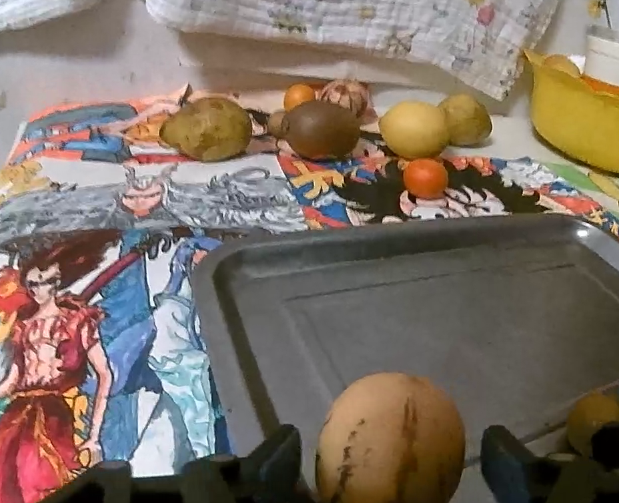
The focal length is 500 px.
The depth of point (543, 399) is 20.8 centimeters.
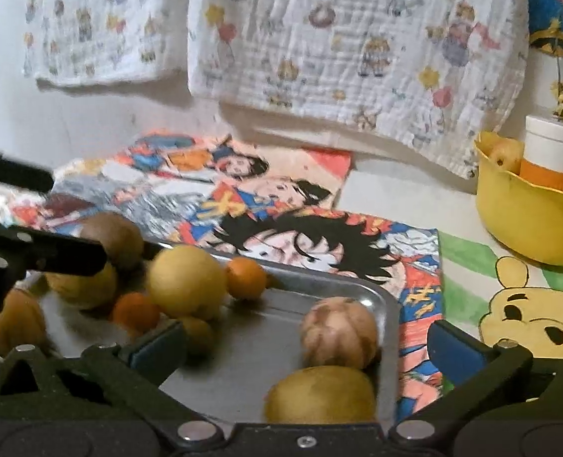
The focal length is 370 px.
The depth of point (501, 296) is 30.1 centimeters.
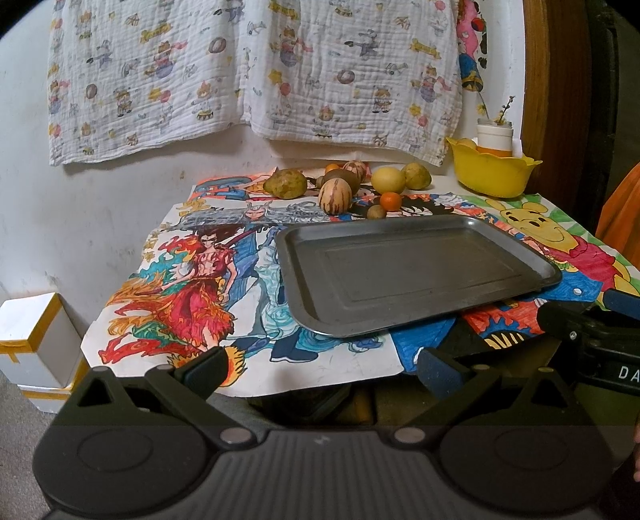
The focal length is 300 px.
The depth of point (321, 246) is 34.8 centimeters.
